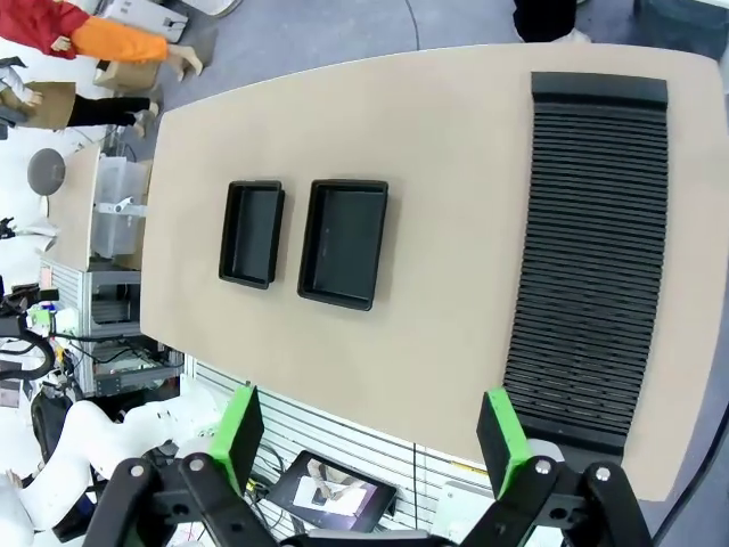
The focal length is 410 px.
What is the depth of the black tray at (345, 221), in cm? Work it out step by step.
Physical size ≈ 19.0 cm
Edge pixels: (334, 305), (350, 181)
Size in the image = √((350 − 334)² + (305 − 181)²) = 125 px
Distance = focal length × physical size ÷ size in the image = 410 × 19.0 ÷ 125 = 62.3 cm
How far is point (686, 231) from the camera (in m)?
0.38
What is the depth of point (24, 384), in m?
2.03
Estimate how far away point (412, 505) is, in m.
0.74
